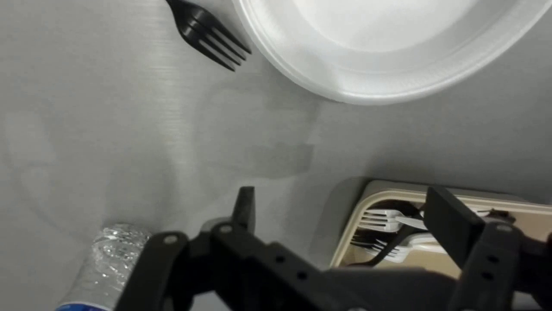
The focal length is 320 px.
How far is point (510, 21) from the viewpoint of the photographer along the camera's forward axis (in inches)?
8.86

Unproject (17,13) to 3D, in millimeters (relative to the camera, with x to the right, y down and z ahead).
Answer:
(-189, -104, 230)

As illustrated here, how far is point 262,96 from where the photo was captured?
0.276 m

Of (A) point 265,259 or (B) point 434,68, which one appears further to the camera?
(B) point 434,68

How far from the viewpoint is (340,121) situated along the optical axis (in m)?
0.293

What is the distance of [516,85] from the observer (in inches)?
10.84

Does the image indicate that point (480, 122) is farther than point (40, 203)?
No

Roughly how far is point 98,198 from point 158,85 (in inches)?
6.34

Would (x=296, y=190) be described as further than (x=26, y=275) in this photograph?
No

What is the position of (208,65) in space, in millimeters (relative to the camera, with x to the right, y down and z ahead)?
(-57, -75, 257)

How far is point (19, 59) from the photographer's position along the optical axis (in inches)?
9.84

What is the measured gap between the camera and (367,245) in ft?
1.211

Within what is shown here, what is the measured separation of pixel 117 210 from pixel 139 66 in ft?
0.587

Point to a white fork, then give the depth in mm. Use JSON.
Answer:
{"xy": [381, 221], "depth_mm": 339}

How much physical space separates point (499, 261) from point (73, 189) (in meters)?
0.371

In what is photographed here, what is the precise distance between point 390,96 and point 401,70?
0.022 m

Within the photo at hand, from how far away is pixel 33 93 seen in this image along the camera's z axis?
0.877 ft

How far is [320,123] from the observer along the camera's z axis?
29.3 cm
